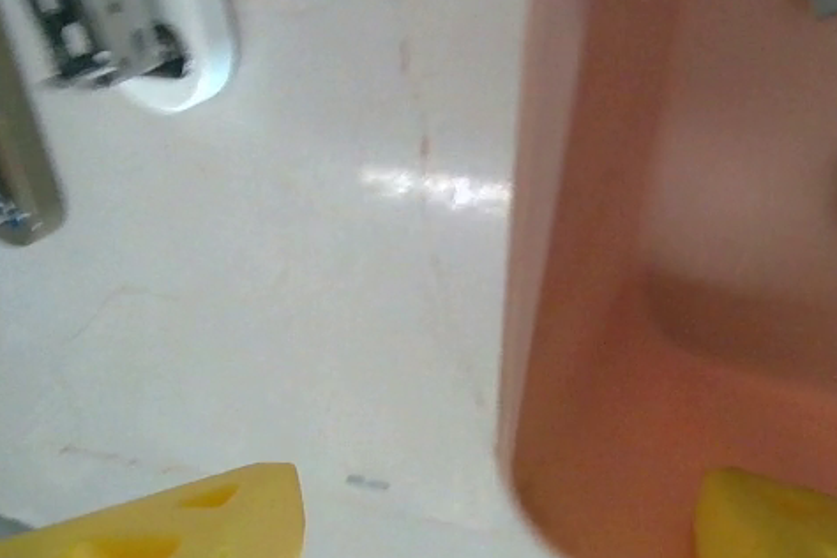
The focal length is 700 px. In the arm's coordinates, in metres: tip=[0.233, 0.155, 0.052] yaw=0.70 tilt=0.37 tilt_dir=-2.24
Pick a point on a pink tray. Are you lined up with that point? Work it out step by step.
Pink tray: at (599, 408)
Spot straight below the gripper: (578, 325)
Error right in the picture ≈ 0.009 m
Error up in the picture ≈ -0.001 m
Picture right, in the arm's axes = (cos(yaw), sin(yaw)) = (cos(0.70), sin(0.70)) = (0.765, 0.644)
Picture up, in the arm's axes = (-sin(yaw), cos(yaw)) = (-0.644, 0.765)
Move = error right * picture right + error up * picture up = 0.009 * (0.765, 0.644) + (-0.001) * (-0.644, 0.765) = (0.008, 0.005) m
New position = tip + move = (0.233, 0.155) + (0.008, 0.005) = (0.241, 0.160) m
Distance to move = sqrt(0.008^2 + 0.005^2) = 0.009 m
Lined up (within 0.02 m)? 0.009 < 0.02, so yes
